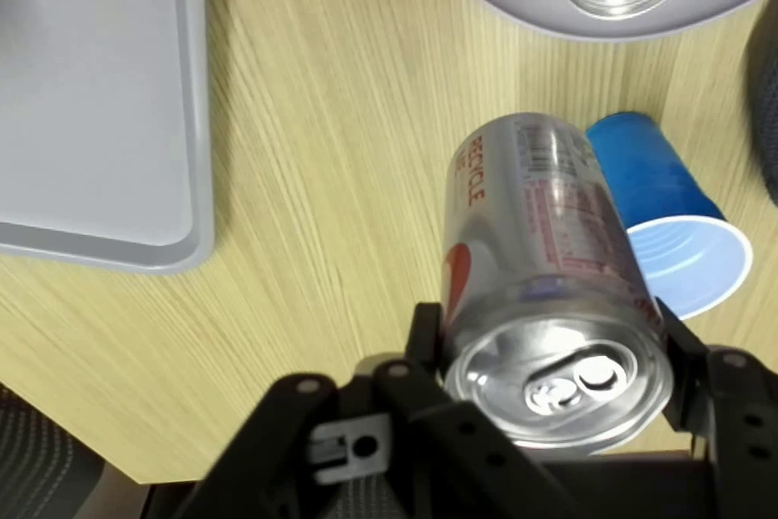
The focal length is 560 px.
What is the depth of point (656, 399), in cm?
13.7
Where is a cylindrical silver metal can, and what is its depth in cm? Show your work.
Pixel: (551, 264)
Edges: (443, 306), (639, 266)
Size in the image = sqrt((639 - 443)^2 + (306 - 266)^2) = 200 px
Physical size: about 5.1 cm
Distance = focal length * physical size / size in the image = 560 * 5.1 / 200 = 14.3 cm
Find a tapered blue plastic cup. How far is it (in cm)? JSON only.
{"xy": [663, 201], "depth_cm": 29.1}
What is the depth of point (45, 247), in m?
0.435
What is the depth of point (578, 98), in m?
0.361
